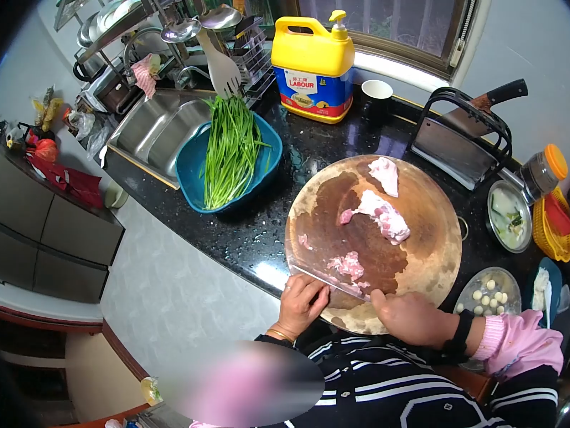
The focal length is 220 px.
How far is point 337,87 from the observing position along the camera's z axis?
0.43 meters

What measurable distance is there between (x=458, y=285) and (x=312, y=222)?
373 millimetres

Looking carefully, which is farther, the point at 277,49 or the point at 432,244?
the point at 277,49

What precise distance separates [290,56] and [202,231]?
47.2 centimetres

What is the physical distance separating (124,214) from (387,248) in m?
2.09

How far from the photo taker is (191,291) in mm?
1313

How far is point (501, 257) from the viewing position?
0.36m

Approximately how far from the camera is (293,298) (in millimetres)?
351

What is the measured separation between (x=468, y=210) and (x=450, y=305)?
24.3 centimetres

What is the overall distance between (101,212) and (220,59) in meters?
2.29

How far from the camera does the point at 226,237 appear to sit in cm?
51.3

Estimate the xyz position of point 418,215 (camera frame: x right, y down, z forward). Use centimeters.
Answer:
(28.1, 0.4, 40.5)

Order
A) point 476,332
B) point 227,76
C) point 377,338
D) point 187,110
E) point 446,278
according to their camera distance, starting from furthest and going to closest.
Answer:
point 187,110, point 227,76, point 446,278, point 377,338, point 476,332

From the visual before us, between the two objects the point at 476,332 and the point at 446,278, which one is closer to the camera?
the point at 476,332

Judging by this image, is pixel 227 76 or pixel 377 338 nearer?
pixel 377 338

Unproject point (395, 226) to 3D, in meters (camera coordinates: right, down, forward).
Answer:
(0.197, 0.023, 0.360)

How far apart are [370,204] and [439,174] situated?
24.9 centimetres

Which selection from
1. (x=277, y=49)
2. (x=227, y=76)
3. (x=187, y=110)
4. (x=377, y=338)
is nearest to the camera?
(x=377, y=338)

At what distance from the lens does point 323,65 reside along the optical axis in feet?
1.26

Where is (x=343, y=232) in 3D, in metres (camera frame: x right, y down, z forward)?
(0.117, 0.038, 0.426)

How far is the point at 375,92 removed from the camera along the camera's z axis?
1.455 ft

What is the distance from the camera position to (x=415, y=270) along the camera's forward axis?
0.37m

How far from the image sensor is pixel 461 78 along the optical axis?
317 millimetres
